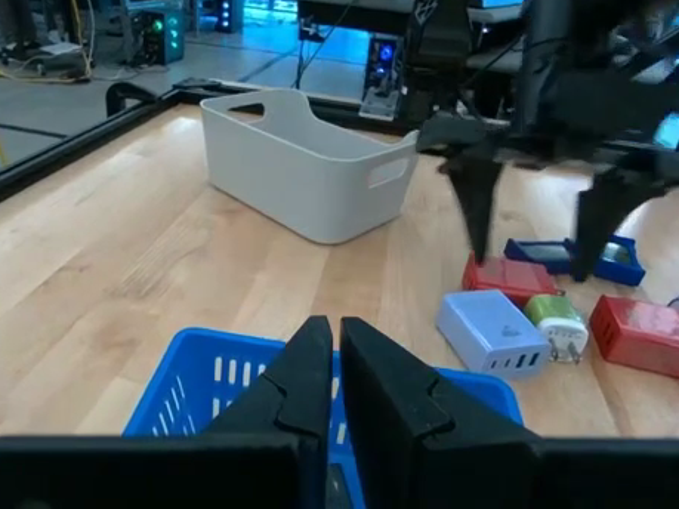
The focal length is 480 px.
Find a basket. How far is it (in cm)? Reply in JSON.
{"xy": [323, 178], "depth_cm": 37.9}
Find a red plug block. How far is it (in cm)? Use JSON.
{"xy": [651, 339], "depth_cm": 30.8}
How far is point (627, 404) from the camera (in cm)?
29.5
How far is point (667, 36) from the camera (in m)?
0.623
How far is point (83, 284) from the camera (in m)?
0.351
